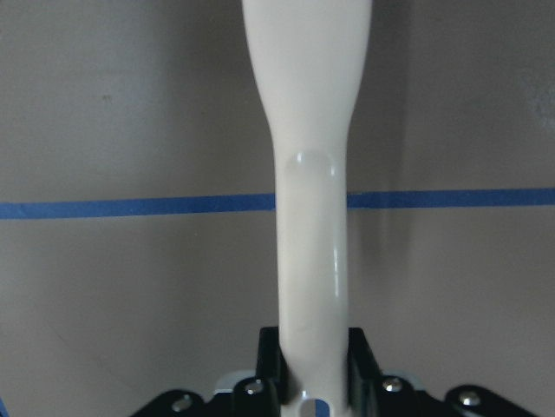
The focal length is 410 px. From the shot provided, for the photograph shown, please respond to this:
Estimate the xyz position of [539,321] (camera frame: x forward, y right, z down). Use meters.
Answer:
(0.254, 0.161, 0.070)

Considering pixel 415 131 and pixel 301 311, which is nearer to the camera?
pixel 301 311

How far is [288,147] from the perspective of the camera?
13.8cm

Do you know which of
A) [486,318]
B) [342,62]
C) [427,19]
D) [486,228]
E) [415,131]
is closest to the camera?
[342,62]

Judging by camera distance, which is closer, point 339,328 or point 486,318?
point 339,328

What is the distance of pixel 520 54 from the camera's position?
18.4 cm

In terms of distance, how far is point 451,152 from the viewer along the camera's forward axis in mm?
206

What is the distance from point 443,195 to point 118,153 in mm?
172

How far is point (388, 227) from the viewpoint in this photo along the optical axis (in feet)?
0.73

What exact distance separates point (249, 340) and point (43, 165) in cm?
15.6

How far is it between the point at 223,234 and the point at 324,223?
0.10m

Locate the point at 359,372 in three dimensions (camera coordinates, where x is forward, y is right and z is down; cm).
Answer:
(12.7, 2.4, 5.1)

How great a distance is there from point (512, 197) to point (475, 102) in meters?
0.06

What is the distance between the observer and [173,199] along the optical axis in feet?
0.73

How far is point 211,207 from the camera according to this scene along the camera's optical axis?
0.22 m

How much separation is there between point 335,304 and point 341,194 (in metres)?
0.04

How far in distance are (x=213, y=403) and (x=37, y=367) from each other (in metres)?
0.23

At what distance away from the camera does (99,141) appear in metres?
0.21

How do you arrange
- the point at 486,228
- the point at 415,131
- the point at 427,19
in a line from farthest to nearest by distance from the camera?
the point at 486,228 > the point at 415,131 > the point at 427,19

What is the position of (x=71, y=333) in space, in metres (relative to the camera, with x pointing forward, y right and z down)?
(0.262, -0.138, 0.080)

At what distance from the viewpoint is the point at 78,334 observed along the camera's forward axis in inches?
10.30

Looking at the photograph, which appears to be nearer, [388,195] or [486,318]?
[388,195]

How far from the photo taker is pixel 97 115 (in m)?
0.20
